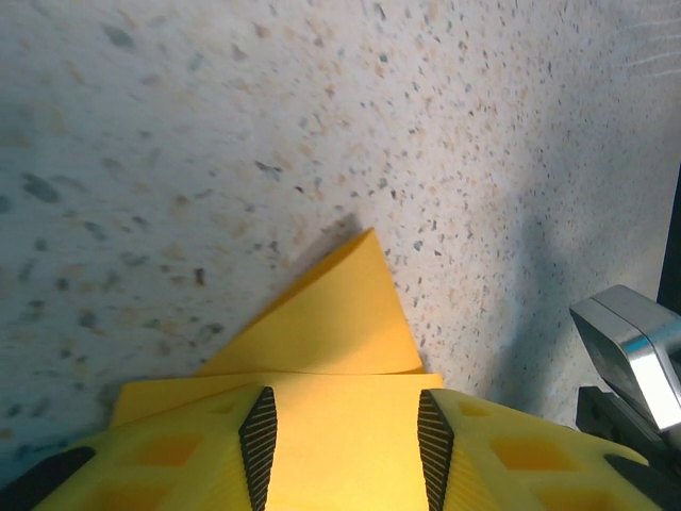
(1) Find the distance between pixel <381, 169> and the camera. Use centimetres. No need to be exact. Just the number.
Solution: 11
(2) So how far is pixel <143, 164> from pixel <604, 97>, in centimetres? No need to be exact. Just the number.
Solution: 26
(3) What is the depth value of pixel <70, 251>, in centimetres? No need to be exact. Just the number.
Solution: 6
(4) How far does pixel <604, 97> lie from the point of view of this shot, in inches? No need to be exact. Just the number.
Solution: 9
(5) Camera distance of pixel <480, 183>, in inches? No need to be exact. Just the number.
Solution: 6
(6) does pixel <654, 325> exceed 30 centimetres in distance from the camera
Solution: no
